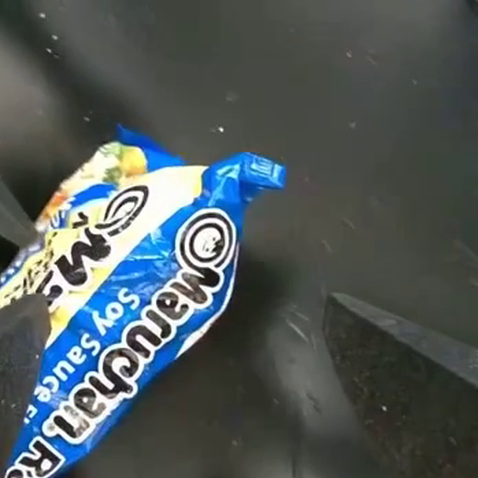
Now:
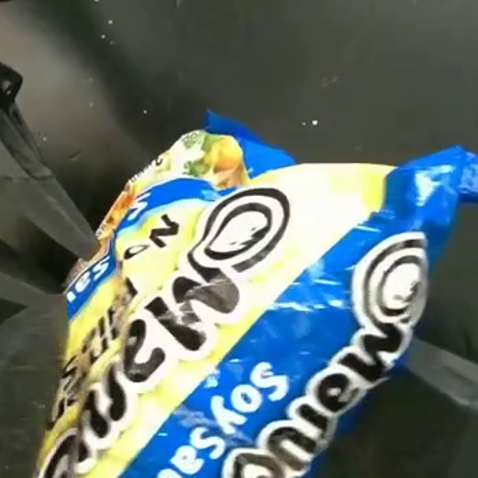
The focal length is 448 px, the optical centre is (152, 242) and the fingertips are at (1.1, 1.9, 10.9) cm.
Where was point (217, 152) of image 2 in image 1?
[127, 161]
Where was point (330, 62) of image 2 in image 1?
[234, 77]
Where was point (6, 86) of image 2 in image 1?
out of view
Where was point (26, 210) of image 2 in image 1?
out of view
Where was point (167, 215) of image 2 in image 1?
[82, 212]
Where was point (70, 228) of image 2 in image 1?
[13, 224]
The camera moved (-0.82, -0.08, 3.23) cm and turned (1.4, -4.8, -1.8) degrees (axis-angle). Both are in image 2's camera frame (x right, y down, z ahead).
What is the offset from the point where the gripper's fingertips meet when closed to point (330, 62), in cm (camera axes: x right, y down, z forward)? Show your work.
Match in image 1: (234, 77)
Lens distortion: small
With the camera's turn undone = (234, 77) rotated by (-1.4, 4.8, 1.8) degrees = (278, 90)
Disparity in x = 278 - 330 = -52 px
Pixels from centre = 278 - 152 = 126 px
Depth = (focal length * move right - pixels from centre * move ahead) / disparity = (448 * (-0.82) - 126 * 3.23) / (-52) = (-367.36 - 406.98) / (-52) = -774.34 / (-52) = 14.9 cm
Right of the camera = (x - centre x) * depth / focal length = (330 - 152) * 14.9 / 448 = 5.9 cm
Down from the camera = (y - centre y) * depth / focal length = (62 - 242) * 14.9 / 448 = -6.0 cm
Offset = (right, down, depth) - fingertips = (5.9, -6.0, 14.9) - (1.1, 1.9, 10.9) = (4.8, -7.9, 4.0) cm
Between the fingers? no
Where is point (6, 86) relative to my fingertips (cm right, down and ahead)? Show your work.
Match in image 1: out of view, so can't triangulate
Depth ≈ 14.0 cm
Right of the camera = (x - centre x) * depth / focal length = (6 - 152) * 14.0 / 448 = -4.6 cm
Down from the camera = (y - centre y) * depth / focal length = (86 - 242) * 14.0 / 448 = -4.9 cm
Offset = (right, down, depth) - fingertips = (-4.6, -4.9, 14.0) - (1.1, 1.9, 10.9) = (-5.7, -6.8, 3.1) cm
Between the fingers? no
